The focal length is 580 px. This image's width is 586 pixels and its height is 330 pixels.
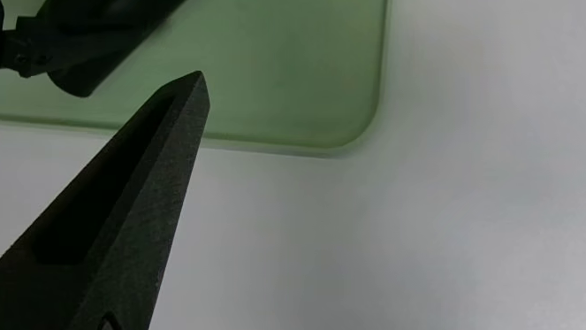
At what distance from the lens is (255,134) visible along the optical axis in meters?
0.373

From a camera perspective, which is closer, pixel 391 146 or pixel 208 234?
pixel 391 146

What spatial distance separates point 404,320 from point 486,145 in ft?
0.378

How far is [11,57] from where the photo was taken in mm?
309

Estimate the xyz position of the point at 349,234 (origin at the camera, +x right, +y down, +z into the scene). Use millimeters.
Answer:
(36, 42, 355)

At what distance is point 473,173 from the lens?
1.100 ft

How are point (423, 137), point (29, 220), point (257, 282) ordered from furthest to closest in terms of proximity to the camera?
point (29, 220)
point (257, 282)
point (423, 137)

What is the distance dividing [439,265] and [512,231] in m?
0.047

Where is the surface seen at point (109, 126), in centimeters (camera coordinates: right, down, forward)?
(-12.0, -2.7, 40.3)

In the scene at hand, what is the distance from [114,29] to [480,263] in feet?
0.840

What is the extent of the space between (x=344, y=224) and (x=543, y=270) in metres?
0.120

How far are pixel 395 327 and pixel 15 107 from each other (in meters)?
0.297

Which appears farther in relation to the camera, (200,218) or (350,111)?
(200,218)

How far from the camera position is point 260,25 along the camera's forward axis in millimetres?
376

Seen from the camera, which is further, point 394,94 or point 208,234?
point 208,234

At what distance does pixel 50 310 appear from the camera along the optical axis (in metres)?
0.073

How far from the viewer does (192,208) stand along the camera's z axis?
1.263ft

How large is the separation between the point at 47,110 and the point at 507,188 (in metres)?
0.310

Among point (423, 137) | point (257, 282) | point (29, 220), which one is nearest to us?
point (423, 137)

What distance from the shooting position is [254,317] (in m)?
0.370

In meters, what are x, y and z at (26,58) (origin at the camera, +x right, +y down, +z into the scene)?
(-0.134, -0.055, 0.311)

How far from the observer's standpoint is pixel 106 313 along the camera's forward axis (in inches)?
3.22

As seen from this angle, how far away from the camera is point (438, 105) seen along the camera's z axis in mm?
343
